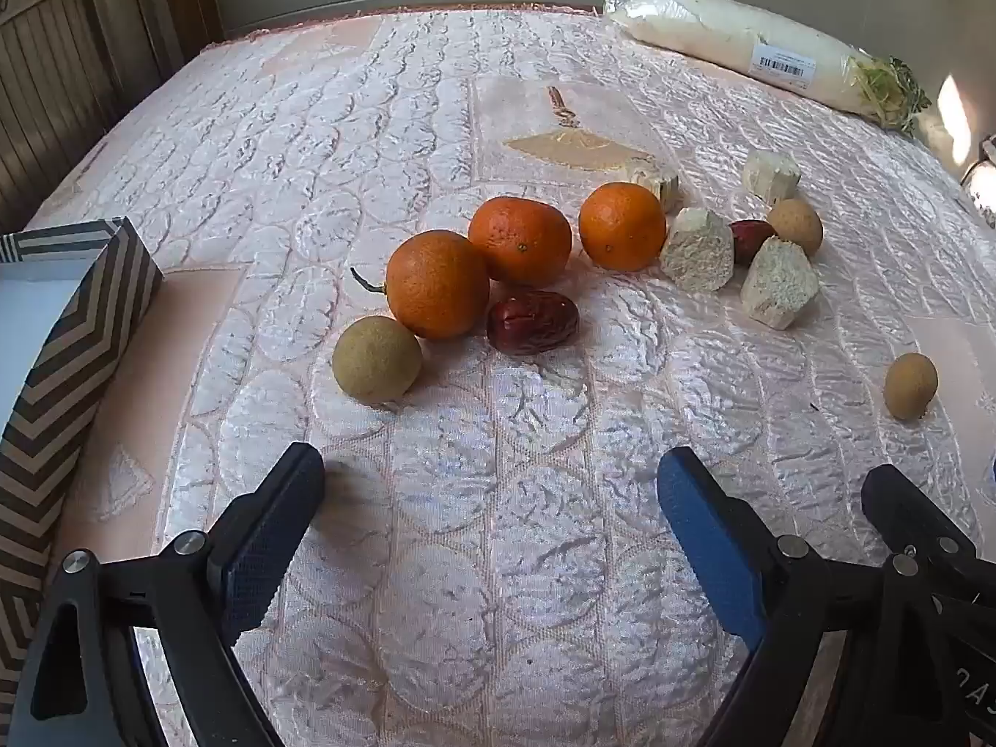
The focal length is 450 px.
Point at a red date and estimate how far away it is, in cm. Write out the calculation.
Location: (530, 322)
Opposite edges: (487, 332), (577, 311)
Size in pixels = √((577 − 487)² + (332 − 311)²) = 92 px
Actual size ≈ 2.8 cm
Depth = focal length × actual size ÷ size in pixels = 450 × 2.8 ÷ 92 = 13.7 cm
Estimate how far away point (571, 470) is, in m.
0.118
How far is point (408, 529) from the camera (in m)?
0.108
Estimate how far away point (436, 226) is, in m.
0.177
